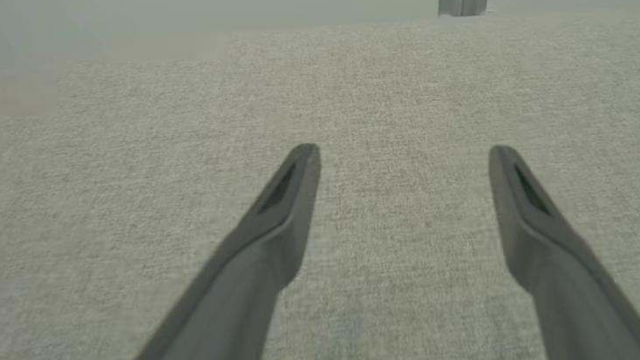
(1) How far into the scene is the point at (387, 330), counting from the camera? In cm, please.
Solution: Around 13.7 centimetres.
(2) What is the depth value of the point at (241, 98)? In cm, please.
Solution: Around 24.4 centimetres.
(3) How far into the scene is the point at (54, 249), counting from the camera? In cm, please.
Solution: Around 18.4 centimetres.
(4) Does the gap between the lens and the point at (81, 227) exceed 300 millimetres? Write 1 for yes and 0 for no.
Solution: 0
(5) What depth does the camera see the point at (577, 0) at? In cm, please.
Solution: Around 58.0 centimetres.
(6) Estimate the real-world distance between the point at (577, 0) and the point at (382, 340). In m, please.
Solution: Around 0.671 metres.
